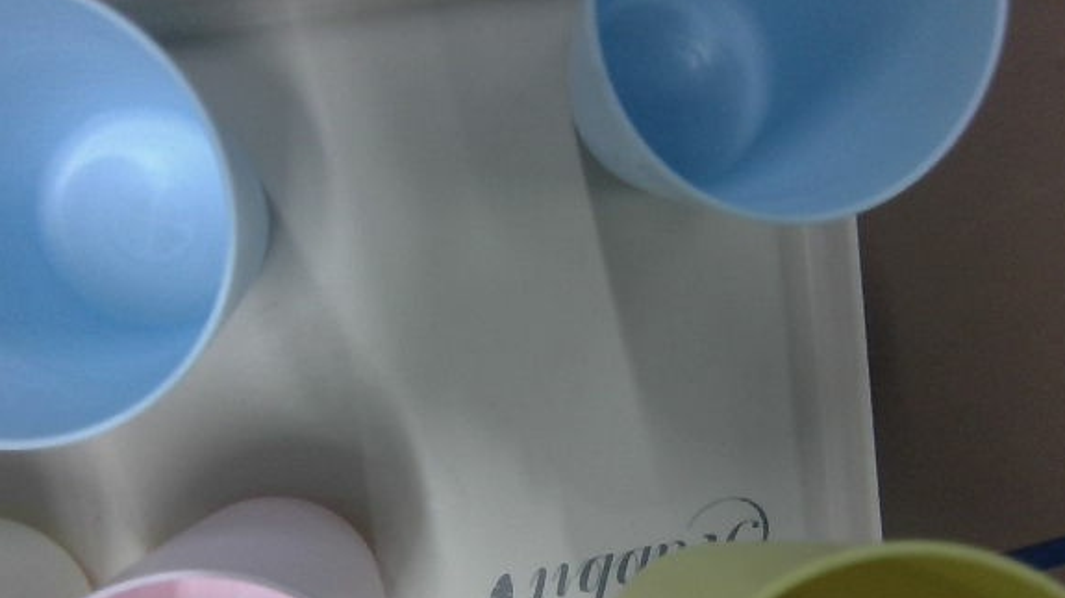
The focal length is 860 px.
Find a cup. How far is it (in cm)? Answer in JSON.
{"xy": [104, 221], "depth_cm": 21.6}
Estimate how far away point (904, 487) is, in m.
0.264
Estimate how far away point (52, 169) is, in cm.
21.0
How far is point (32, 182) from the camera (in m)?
0.207
